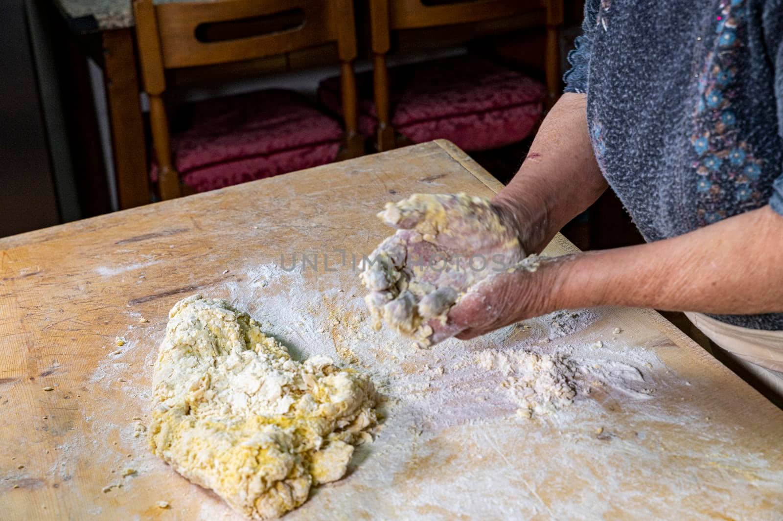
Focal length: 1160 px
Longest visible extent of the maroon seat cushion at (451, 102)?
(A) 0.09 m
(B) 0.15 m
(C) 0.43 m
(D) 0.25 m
C
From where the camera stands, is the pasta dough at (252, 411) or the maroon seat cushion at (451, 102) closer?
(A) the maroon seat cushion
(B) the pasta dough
B
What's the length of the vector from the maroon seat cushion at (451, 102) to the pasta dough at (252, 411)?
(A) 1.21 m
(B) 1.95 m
A
